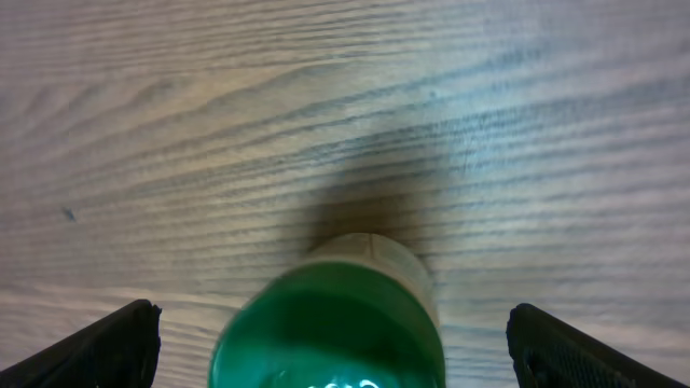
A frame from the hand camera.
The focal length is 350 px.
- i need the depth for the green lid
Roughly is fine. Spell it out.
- Three inches.
